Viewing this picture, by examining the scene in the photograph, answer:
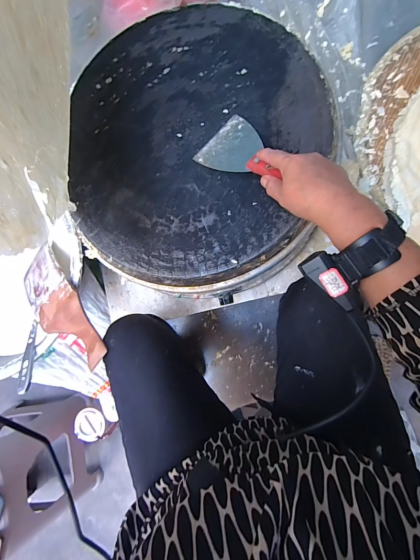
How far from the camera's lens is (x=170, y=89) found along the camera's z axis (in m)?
0.475

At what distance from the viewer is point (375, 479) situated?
231 millimetres

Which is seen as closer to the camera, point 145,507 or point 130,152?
point 145,507

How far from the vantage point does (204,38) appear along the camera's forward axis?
481 mm

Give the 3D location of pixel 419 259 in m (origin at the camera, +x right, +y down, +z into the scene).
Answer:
(0.190, -0.018, 0.251)

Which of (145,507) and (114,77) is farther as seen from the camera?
(114,77)

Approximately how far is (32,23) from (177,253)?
1.133 ft

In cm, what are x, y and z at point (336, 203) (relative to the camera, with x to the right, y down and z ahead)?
(12.6, -7.7, 27.6)

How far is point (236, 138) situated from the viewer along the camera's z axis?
0.433m

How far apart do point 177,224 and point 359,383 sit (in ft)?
1.198

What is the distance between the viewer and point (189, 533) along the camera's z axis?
21.8cm

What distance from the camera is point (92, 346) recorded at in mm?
507

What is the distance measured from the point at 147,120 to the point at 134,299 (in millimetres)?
379

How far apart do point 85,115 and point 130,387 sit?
493mm

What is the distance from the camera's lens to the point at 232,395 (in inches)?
34.06

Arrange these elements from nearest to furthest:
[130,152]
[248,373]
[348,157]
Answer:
[130,152], [348,157], [248,373]

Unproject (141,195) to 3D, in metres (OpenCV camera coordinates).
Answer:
(-0.117, -0.145, 0.477)

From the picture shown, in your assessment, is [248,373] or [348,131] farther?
[248,373]

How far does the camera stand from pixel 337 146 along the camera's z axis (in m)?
0.461

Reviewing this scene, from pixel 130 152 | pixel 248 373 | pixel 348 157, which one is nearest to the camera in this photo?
pixel 130 152

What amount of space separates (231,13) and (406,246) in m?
0.510

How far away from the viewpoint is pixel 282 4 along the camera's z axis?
58.8 centimetres

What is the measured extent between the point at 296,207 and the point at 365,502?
268 mm
